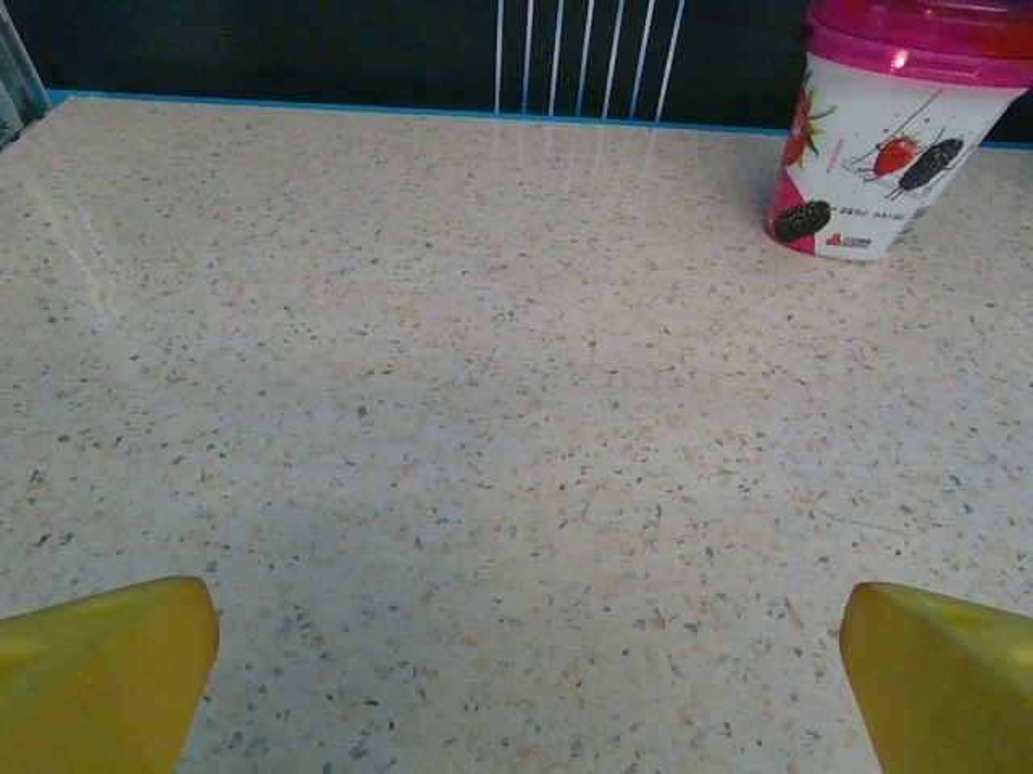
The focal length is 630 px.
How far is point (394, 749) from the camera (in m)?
0.152
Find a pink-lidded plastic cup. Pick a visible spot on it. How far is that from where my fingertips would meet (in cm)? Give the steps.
Where the fingertips would meet: pixel (524, 616), depth ≈ 9.3 cm
Pink-lidded plastic cup: pixel (909, 81), depth ≈ 23.6 cm
Ahead = object depth - fingertip depth = 23.6 - 9.3 = 14.3 cm
Right of the fingertips ≈ 14.8 cm
Down from the fingertips ≈ -15.0 cm
Straight-line distance = √(ahead² + right² + down²) = √(14.3² + 14.8² + (-15.0)²) = 25.5 cm
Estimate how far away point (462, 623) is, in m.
0.175
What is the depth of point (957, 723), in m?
0.070
